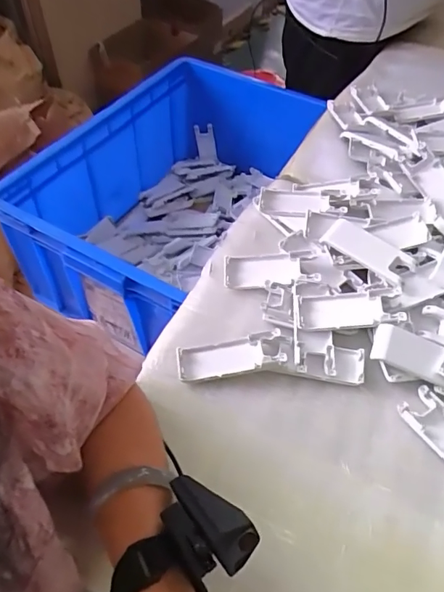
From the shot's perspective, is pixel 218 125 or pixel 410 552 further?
pixel 218 125

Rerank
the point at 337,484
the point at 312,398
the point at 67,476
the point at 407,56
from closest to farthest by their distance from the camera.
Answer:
the point at 67,476, the point at 337,484, the point at 312,398, the point at 407,56

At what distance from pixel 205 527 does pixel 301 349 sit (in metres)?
0.225

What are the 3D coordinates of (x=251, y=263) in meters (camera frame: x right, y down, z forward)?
(0.033, -0.036, 0.533)

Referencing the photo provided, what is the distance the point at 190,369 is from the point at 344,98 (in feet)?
1.732

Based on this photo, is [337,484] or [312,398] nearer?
[337,484]

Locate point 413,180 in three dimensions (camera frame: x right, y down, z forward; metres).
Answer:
(0.242, -0.147, 0.602)

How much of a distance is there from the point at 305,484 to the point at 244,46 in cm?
222.8

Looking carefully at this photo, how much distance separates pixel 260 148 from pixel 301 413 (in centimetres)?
66.3

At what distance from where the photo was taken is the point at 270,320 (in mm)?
497

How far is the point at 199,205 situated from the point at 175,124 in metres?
0.186

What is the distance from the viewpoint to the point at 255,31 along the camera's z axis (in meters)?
2.145

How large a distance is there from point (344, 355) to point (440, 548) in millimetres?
183

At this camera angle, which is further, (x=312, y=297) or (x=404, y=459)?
(x=312, y=297)

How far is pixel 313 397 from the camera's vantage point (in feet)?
1.495

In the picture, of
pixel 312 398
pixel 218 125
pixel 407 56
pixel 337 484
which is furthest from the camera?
pixel 218 125

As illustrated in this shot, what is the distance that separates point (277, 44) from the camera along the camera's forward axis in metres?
2.085

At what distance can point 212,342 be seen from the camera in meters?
0.485

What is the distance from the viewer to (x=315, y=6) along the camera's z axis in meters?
0.843

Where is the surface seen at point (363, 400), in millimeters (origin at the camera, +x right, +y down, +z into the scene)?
(135, 100, 452)

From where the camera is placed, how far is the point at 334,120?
2.332 ft

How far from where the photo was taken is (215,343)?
0.485 metres

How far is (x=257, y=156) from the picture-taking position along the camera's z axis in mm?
980
